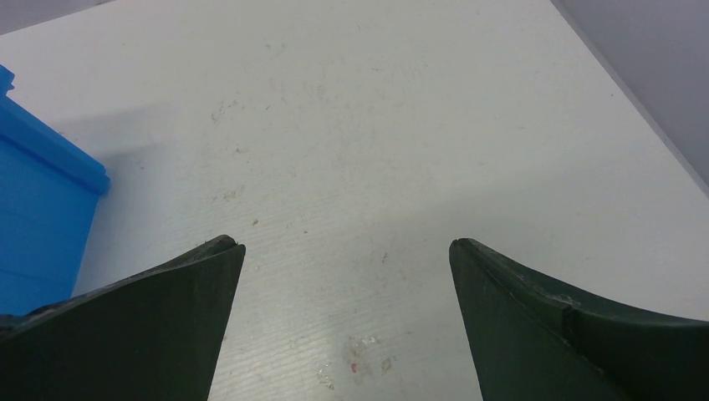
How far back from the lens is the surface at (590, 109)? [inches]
Its depth is about 11 in.

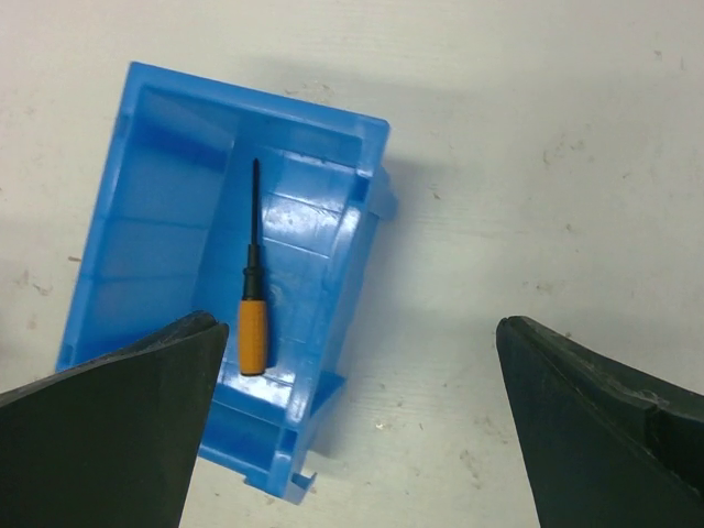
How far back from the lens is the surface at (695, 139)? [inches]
Its depth is about 12 in.

